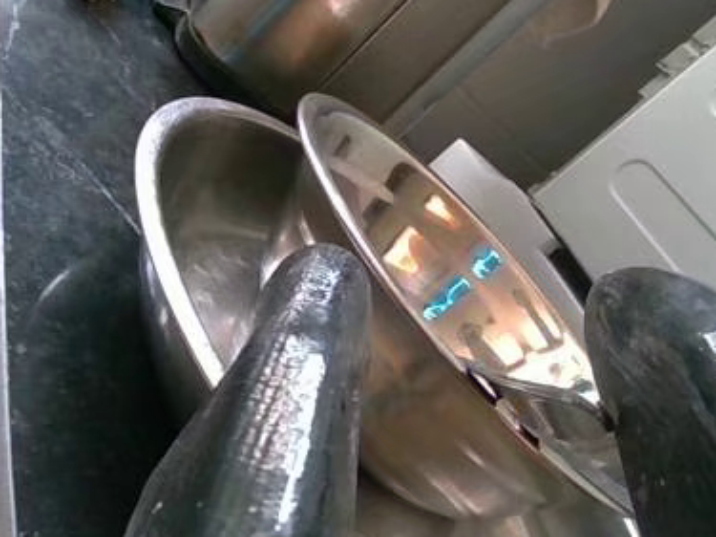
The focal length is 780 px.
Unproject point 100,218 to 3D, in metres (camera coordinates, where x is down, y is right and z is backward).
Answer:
(-0.012, -0.064, -0.190)

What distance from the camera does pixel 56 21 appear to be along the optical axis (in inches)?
9.88

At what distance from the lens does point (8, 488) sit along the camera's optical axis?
0.396 ft

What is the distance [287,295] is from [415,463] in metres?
0.103

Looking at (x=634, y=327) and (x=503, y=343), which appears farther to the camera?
(x=503, y=343)

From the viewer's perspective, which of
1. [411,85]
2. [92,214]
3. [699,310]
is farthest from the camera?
[411,85]

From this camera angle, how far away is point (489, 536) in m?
0.209

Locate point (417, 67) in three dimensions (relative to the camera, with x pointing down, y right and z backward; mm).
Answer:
(-90, 27, -340)

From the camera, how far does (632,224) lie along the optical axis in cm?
52.8

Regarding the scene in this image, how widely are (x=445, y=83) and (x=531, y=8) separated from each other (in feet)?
0.162

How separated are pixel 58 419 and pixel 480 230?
0.585 feet

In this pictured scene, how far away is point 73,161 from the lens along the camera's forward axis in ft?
0.653

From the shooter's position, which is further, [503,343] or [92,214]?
[503,343]

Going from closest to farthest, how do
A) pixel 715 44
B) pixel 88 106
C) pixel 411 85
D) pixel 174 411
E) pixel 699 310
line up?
pixel 699 310 → pixel 174 411 → pixel 88 106 → pixel 411 85 → pixel 715 44

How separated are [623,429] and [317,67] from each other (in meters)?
0.270

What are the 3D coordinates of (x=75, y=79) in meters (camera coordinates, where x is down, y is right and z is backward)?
(-0.058, -0.086, -0.232)

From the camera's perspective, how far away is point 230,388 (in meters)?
0.068

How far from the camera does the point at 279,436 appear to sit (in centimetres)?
6.2

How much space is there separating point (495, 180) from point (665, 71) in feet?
0.492

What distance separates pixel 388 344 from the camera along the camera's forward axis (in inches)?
6.38

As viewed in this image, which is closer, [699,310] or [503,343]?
[699,310]

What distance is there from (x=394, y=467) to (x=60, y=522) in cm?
8.0

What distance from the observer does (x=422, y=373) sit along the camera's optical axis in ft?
0.525
